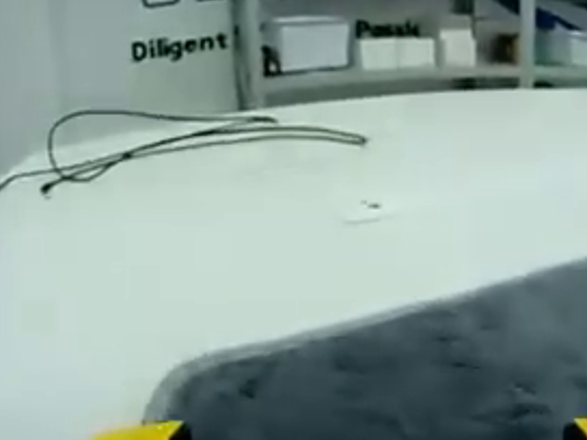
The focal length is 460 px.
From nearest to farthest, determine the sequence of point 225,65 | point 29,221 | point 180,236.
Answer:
point 180,236
point 29,221
point 225,65

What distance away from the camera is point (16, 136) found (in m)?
2.077

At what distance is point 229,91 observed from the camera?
8.298 feet

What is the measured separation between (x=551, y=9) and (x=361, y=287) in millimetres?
3630

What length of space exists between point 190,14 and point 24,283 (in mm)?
2351

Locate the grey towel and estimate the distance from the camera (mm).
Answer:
(583, 382), 155 mm

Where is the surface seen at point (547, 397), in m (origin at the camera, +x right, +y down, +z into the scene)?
(0.099, 0.072, 0.153)

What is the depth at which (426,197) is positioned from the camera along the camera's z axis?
38.1 cm

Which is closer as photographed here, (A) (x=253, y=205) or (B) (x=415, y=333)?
(B) (x=415, y=333)

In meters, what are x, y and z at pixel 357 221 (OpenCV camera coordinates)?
(0.049, 0.001, 0.349)

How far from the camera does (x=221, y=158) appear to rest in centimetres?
57.0

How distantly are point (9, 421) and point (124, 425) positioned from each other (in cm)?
6.7

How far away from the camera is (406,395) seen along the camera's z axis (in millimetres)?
170

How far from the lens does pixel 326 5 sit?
8.134ft

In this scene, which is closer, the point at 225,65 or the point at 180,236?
the point at 180,236

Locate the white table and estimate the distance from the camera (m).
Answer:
[108,275], 0.307 m

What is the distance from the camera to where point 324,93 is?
259.9cm

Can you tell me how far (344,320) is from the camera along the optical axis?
233mm

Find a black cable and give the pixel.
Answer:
[126,156]

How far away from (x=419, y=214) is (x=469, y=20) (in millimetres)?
2571
